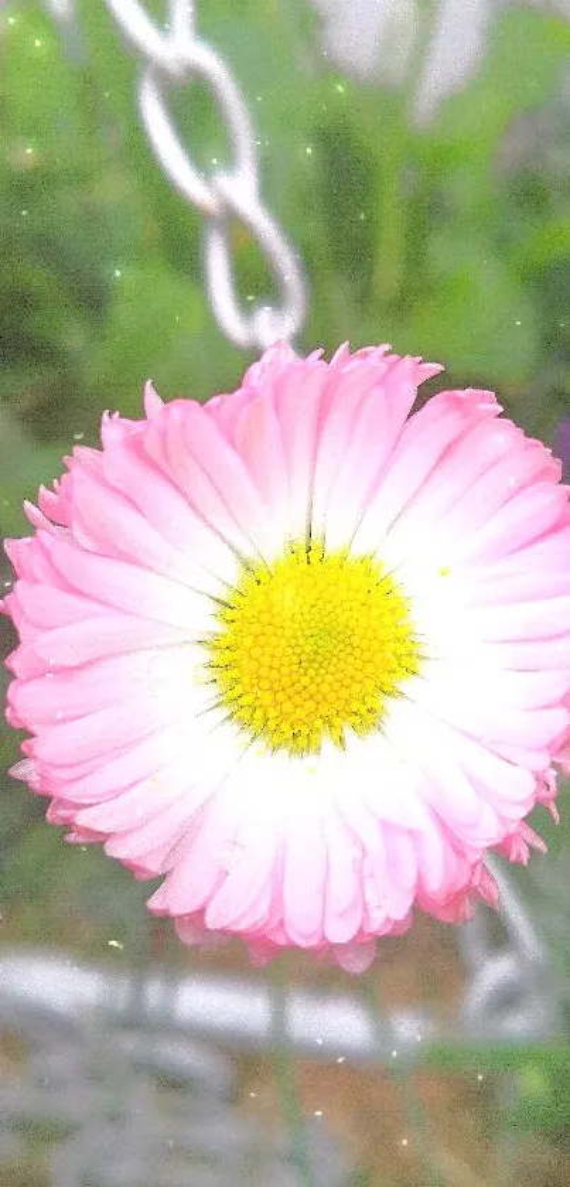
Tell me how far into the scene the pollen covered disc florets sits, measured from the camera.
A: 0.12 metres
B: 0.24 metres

A

